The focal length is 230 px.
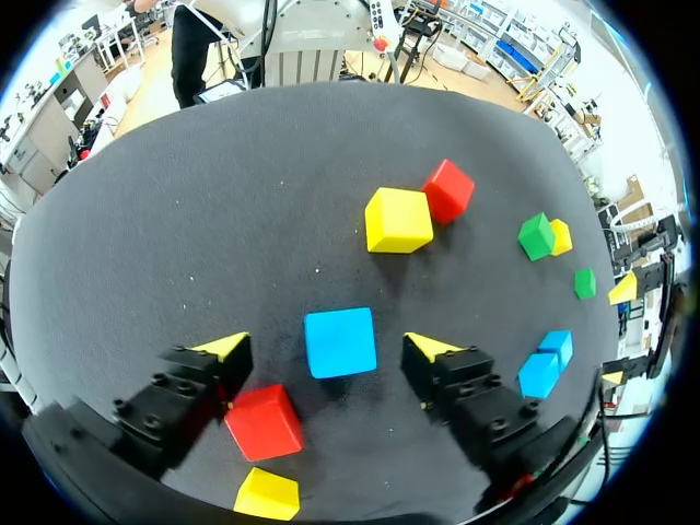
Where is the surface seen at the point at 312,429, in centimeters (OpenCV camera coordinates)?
(-1.3, 10.1, 10.5)

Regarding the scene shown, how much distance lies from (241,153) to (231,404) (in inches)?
6.36

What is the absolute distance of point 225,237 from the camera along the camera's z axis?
13.2 centimetres

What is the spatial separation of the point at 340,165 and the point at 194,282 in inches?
4.96

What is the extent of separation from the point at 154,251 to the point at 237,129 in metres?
0.115

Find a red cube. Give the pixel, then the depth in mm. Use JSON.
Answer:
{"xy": [263, 420], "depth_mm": 79}

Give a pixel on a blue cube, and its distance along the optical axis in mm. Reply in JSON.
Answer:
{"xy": [338, 342], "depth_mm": 94}

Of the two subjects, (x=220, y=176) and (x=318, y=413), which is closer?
(x=318, y=413)

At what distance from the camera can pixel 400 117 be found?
186 mm

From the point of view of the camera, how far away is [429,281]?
141 millimetres

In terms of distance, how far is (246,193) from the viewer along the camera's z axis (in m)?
0.142

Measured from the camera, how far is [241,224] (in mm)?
135

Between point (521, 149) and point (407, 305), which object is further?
point (521, 149)

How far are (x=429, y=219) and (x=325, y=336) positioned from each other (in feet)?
0.266

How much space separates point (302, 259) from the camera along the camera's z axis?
0.134 meters

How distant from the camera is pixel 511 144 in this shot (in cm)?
21.2

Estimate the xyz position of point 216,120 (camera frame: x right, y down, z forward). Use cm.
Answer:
(-10.5, -11.9, 15.9)

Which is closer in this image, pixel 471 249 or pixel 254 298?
pixel 254 298

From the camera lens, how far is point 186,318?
0.114 m
